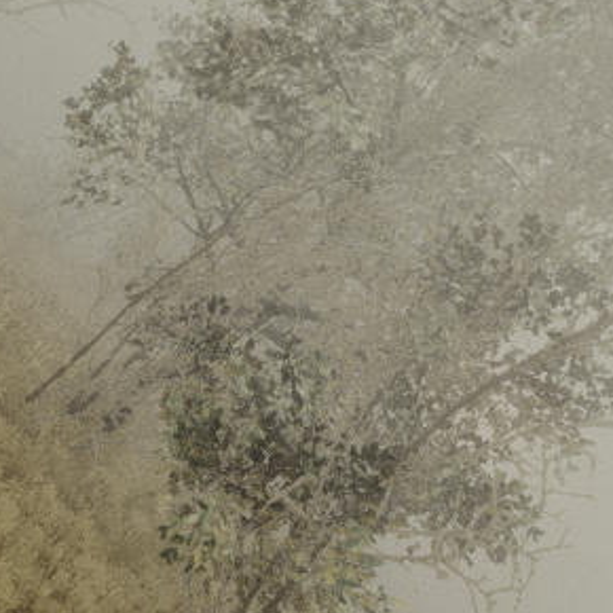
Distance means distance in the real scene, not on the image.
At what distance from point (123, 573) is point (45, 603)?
2.45m

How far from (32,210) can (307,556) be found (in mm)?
21543

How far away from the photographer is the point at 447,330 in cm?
984

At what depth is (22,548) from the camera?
691 cm

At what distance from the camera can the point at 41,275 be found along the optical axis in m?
20.4

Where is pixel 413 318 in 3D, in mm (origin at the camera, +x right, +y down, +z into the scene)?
(1607, 97, 10387)

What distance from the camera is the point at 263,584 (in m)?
8.53

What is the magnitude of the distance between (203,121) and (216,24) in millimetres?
6050

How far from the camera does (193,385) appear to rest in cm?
943

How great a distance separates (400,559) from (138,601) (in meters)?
3.42

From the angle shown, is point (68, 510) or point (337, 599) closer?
point (337, 599)

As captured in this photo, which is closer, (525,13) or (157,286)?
(525,13)

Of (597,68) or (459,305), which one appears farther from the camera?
(597,68)

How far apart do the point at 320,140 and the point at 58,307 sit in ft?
32.7

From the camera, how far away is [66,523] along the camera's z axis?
907 centimetres

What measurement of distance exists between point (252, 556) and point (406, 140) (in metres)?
6.31

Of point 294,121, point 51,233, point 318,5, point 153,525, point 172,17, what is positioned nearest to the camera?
point 318,5

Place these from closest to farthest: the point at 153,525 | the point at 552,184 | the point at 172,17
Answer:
1. the point at 552,184
2. the point at 153,525
3. the point at 172,17

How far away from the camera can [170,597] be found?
9460 millimetres

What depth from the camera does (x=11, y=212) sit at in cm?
2463

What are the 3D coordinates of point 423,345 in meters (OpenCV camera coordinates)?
(1.67, 0.48, 9.89)

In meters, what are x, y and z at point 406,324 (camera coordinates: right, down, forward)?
(1.47, 0.19, 10.11)

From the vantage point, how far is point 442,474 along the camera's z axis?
960 cm
